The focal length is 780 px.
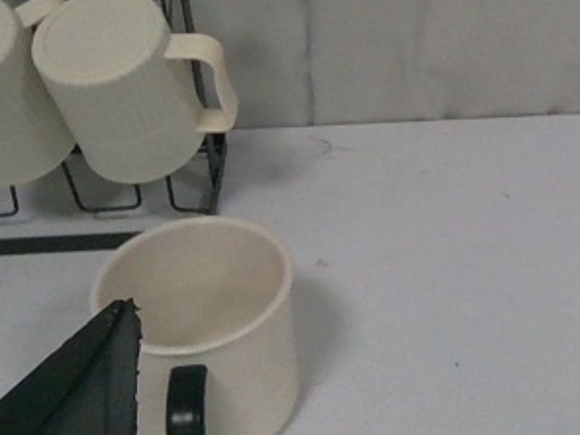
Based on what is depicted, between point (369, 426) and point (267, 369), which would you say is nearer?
point (267, 369)

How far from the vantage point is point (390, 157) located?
59.9 cm

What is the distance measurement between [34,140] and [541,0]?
363 millimetres

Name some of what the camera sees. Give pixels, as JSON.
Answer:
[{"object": "cup", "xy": [200, 326]}]

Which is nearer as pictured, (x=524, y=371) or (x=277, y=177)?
(x=524, y=371)

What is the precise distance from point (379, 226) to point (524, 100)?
0.603 feet

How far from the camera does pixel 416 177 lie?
1.886 feet

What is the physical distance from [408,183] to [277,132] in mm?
128

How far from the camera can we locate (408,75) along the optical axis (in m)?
0.60

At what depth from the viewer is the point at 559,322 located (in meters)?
0.45

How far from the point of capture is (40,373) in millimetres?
89

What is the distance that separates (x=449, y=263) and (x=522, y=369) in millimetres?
94

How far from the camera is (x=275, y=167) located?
0.60 m

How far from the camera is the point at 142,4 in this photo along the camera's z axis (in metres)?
0.44

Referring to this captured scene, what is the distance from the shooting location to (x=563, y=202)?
53.7cm

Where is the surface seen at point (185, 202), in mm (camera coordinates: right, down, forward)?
(-72, -11, 559)

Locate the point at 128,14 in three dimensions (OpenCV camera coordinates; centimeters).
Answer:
(-9.0, -11.4, 43.8)

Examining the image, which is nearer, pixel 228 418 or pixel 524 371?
pixel 228 418
